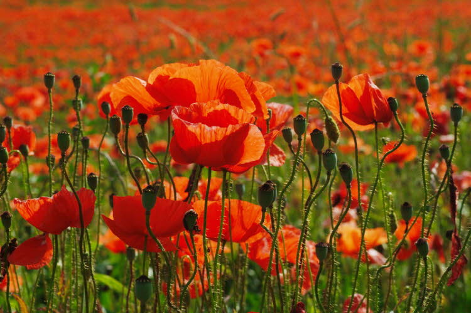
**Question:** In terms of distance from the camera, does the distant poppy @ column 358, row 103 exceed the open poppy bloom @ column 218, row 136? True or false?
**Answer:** True

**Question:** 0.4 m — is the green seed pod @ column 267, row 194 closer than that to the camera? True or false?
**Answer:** False

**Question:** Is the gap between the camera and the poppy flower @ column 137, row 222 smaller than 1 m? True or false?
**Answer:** True

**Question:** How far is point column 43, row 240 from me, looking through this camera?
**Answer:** Around 0.712 m

